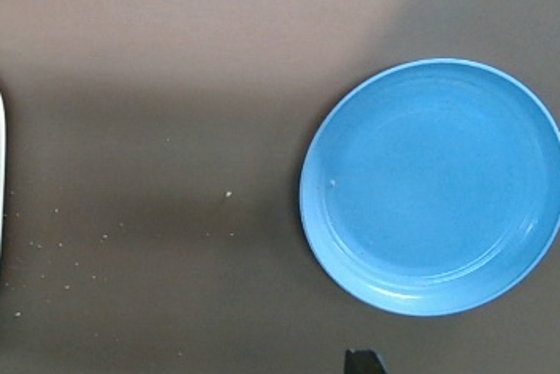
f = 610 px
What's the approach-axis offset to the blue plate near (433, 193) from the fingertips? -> 0.308 meters
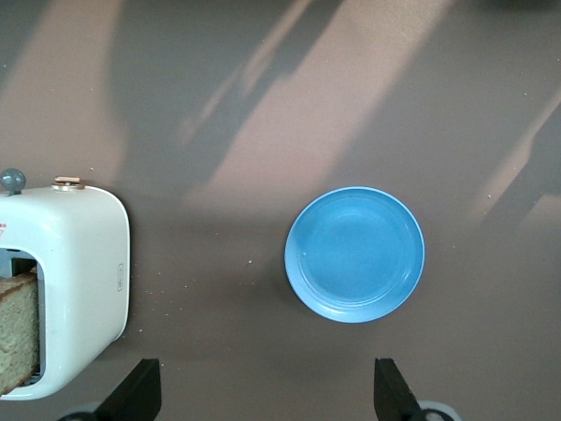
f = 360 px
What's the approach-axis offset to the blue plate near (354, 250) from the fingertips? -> 0.369 meters
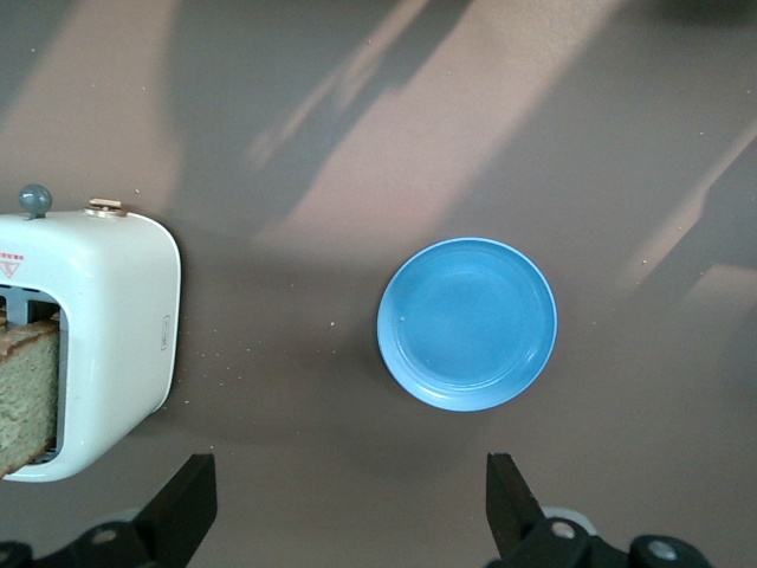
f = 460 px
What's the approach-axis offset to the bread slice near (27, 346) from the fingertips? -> 0.177 meters
